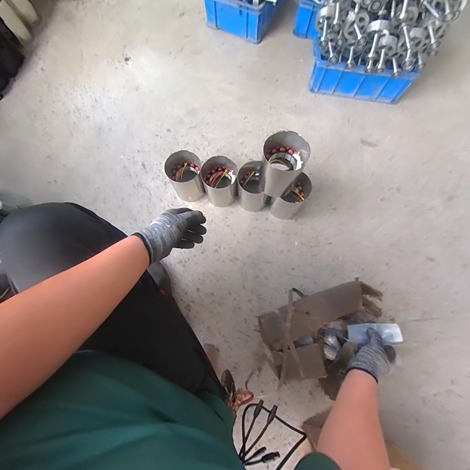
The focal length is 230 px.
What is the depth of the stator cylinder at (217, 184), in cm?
84.7
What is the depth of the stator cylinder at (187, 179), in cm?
84.9
